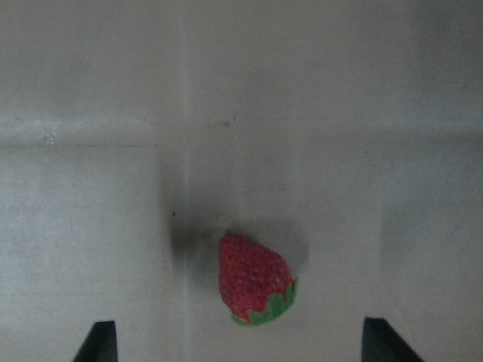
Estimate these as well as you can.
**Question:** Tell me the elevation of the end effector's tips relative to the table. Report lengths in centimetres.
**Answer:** 2.7

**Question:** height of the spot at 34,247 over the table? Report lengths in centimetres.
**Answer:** 0.0

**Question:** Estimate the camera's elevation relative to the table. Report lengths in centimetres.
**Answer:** 17.0

